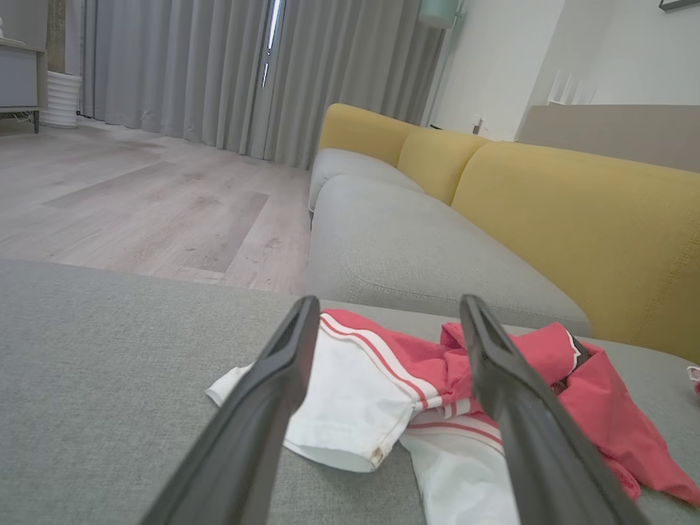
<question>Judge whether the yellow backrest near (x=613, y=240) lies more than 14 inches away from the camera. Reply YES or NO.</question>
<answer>YES</answer>
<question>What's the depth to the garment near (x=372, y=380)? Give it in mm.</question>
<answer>approximately 255 millimeters</answer>
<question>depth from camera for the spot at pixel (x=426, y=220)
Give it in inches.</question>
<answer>approximately 39.0 inches</answer>
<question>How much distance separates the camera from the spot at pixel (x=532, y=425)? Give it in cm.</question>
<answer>approximately 7.3 centimeters</answer>
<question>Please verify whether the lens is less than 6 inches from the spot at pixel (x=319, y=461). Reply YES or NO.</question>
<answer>NO</answer>
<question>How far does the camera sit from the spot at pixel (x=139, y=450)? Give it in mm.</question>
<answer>approximately 189 millimeters</answer>
